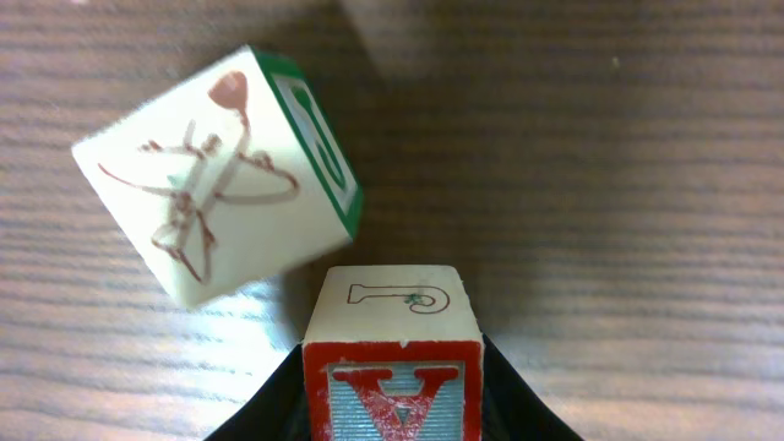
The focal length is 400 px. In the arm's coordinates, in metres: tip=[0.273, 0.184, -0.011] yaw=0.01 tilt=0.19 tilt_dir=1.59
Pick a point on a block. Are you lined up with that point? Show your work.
Block: at (393, 347)
Where the gripper would land: (387, 364)
Offset right in the picture ~ 0.001 m
Offset up in the picture ~ 0.019 m
Picture right, in the arm's axes = (cos(yaw), sin(yaw)) = (cos(0.01), sin(0.01)) = (1.000, 0.010)
Picture up, in the arm's axes = (-sin(yaw), cos(yaw)) = (-0.010, 1.000)
Move = offset right * picture right + offset up * picture up = 0.001 * (1.000, 0.010) + 0.019 * (-0.010, 1.000) = (0.001, 0.019) m
New position = tip + move = (0.273, 0.184) + (0.001, 0.019) = (0.274, 0.203) m
Distance to move = sqrt(0.001**2 + 0.019**2) = 0.019 m
Lined up (within 0.02 m)? 0.019 < 0.02, so yes
